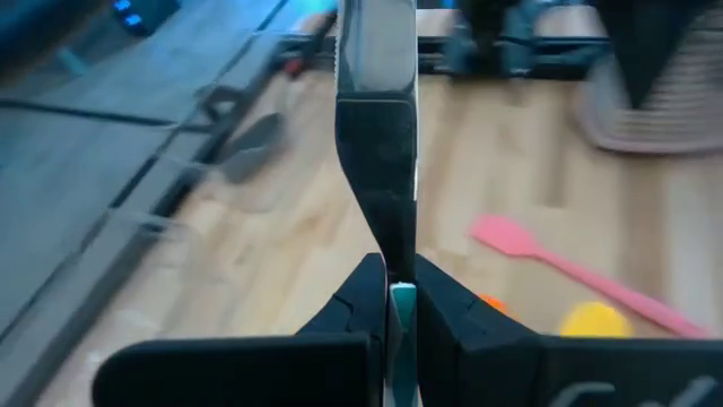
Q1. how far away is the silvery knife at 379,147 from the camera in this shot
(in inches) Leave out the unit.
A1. 3.0

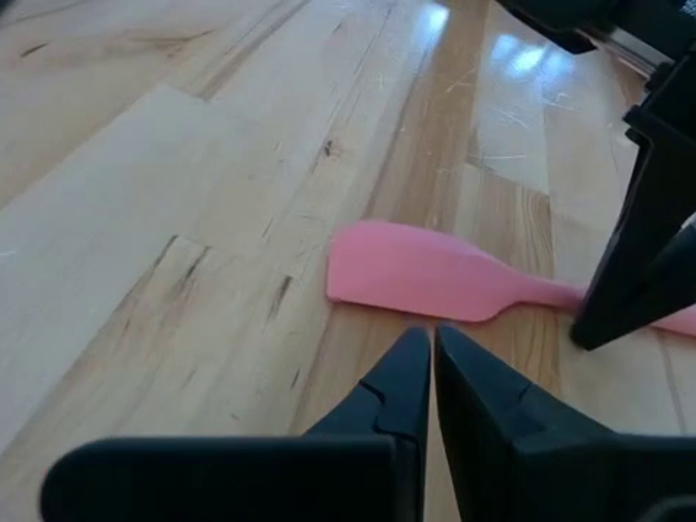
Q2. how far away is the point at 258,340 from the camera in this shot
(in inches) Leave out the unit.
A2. 5.2

